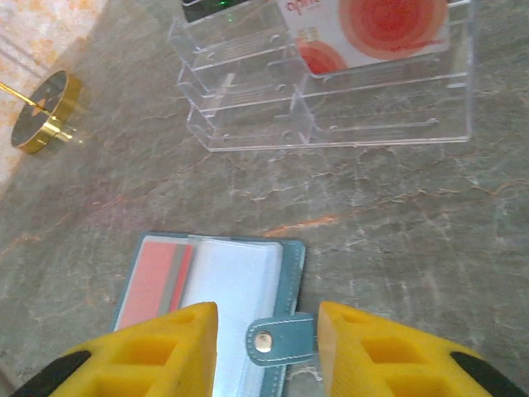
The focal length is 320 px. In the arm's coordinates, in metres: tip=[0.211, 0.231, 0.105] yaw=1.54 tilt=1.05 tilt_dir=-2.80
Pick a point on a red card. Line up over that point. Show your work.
Red card: pixel (154, 276)
Going straight down, the gripper lands at: (367, 338)
Offset right in the picture ≈ -0.152 m
Offset up in the picture ≈ 0.048 m
Picture right, in the arm's axes = (cos(yaw), sin(yaw)) = (cos(1.54), sin(1.54)) = (0.031, 1.000)
Picture up, in the arm's axes = (-sin(yaw), cos(yaw)) = (-1.000, 0.031)
Move = offset right · picture right + offset up · picture up = -0.152 · (0.031, 1.000) + 0.048 · (-1.000, 0.031) = (-0.053, -0.151) m
Goal = tip + move = (0.211, 0.231) + (-0.053, -0.151) = (0.158, 0.080) m
Distance to move = √((-0.053)² + (-0.151)²) = 0.160 m
Lined up before the move (within 0.02 m)? 0.160 ≥ 0.02, so no
